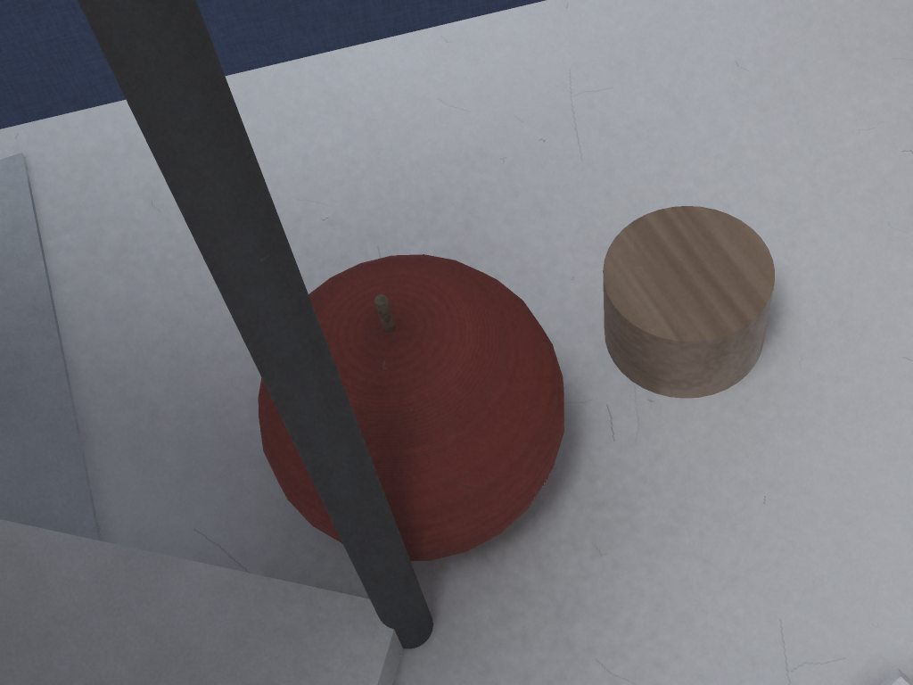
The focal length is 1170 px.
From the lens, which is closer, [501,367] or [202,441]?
[501,367]

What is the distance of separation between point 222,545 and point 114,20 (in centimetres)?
19.5

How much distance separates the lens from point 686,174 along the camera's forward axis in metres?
0.337

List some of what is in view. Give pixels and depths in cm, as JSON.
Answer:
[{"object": "cylinder", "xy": [686, 301], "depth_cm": 28.1}]

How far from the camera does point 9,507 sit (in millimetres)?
300

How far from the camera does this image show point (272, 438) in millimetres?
250

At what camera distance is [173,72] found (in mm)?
120

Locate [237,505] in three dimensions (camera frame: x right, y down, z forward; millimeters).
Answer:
(-55, 41, 295)

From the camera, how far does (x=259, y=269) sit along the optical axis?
0.148 meters

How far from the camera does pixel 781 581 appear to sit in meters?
0.267

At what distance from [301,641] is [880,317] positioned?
0.549ft

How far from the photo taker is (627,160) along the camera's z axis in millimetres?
342

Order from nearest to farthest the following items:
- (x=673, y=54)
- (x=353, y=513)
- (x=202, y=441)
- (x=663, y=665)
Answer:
(x=353, y=513)
(x=663, y=665)
(x=202, y=441)
(x=673, y=54)

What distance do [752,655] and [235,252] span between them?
0.168 metres

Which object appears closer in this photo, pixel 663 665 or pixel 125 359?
pixel 663 665

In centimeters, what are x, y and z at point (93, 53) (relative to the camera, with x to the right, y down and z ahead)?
(-23.3, -18.6, 74.9)

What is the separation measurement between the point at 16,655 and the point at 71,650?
0.51 inches

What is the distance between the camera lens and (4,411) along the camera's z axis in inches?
12.46
